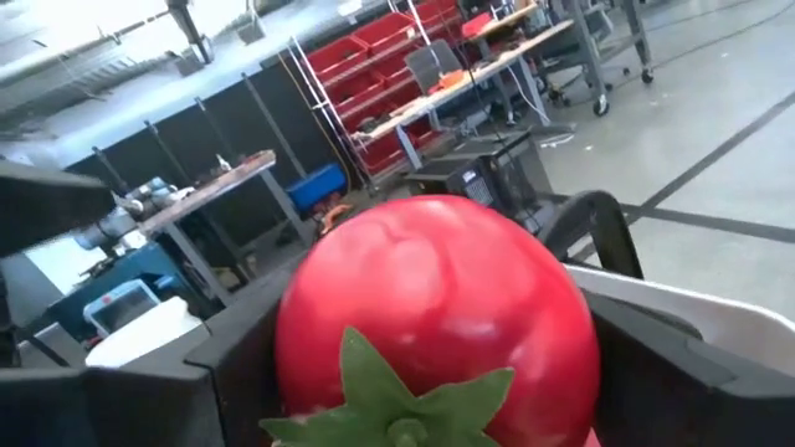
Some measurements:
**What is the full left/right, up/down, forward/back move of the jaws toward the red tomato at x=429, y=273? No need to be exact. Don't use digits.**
Five millimetres left / twenty-four millimetres up / thirty-four millimetres back.

